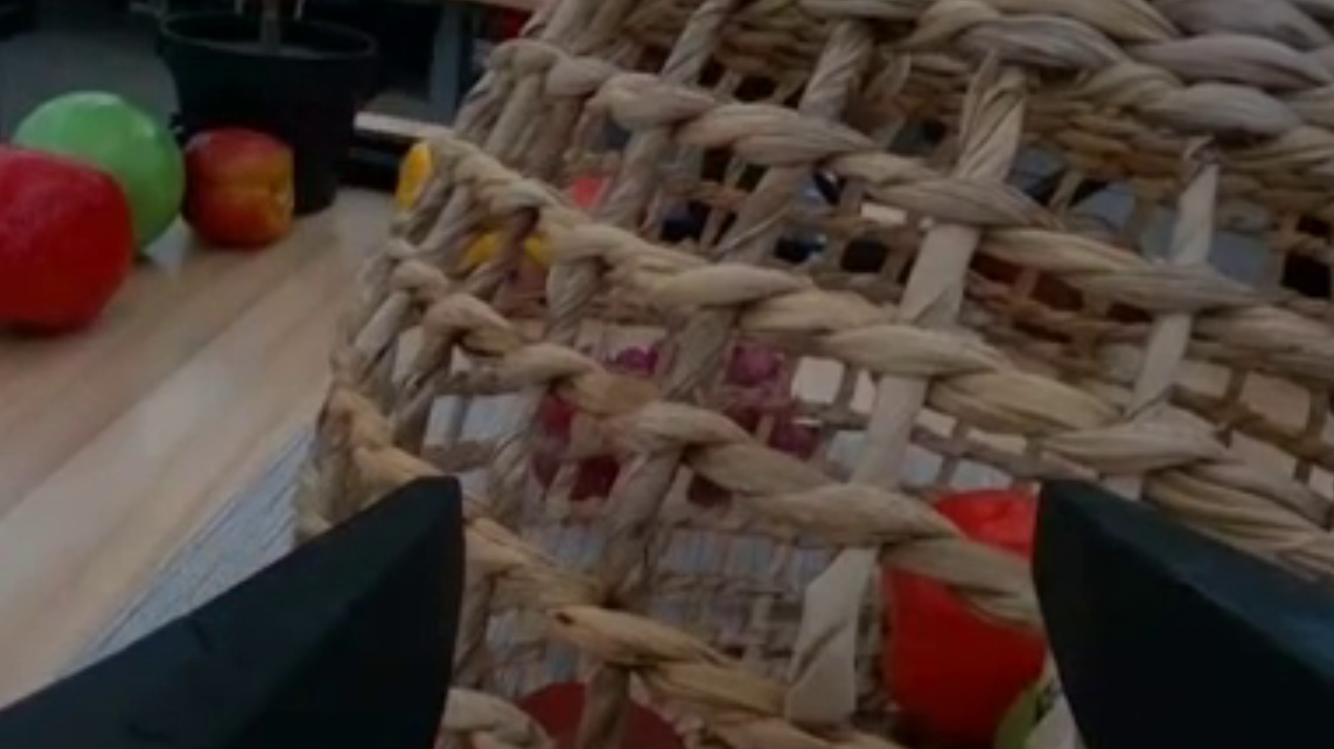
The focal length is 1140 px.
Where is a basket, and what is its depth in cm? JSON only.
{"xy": [926, 5], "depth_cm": 16.2}
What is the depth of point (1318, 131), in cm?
15.0
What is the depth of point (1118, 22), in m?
0.16
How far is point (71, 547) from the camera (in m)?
0.38
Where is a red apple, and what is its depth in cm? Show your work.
Pixel: (232, 159)
Opposite edges: (239, 131), (239, 246)
Size in the image = 246 - 131 = 115 px
Real size ~ 6.4 cm
Distance from the camera = focal length * real size / size in the image = 1140 * 6.4 / 115 = 63.4 cm
